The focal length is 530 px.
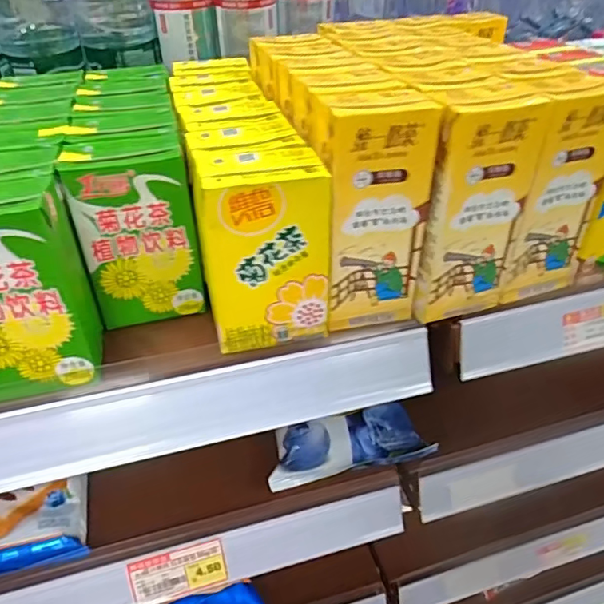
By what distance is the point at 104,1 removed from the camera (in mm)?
452

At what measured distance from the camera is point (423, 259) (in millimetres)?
310

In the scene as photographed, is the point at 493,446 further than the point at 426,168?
Yes

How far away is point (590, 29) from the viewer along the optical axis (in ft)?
1.828

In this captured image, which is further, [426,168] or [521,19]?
[521,19]

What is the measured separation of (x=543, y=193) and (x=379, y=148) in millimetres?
110

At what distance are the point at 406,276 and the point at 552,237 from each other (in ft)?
0.326

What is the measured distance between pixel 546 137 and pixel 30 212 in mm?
260

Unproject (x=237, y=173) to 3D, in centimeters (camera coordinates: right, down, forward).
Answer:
(-3.1, -6.3, 25.7)

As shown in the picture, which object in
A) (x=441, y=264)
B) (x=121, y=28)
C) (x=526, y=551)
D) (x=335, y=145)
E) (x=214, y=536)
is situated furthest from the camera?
(x=526, y=551)

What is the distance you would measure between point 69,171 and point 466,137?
0.206 m

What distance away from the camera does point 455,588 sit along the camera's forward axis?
0.579m

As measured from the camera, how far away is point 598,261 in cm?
34.9

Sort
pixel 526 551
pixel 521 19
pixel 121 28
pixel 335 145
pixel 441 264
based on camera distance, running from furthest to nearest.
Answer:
pixel 526 551 > pixel 521 19 > pixel 121 28 > pixel 441 264 > pixel 335 145

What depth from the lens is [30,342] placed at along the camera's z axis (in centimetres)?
27.3

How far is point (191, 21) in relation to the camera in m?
0.463

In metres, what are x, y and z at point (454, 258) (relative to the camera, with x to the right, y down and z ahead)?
(0.089, -0.025, 0.305)

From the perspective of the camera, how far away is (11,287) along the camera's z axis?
0.255m

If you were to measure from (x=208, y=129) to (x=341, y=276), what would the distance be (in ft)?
0.389

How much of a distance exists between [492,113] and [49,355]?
0.259m

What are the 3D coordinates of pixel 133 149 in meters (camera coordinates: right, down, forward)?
(-0.096, -0.086, 0.297)

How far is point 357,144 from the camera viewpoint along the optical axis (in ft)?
0.859

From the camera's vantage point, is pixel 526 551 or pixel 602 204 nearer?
pixel 602 204
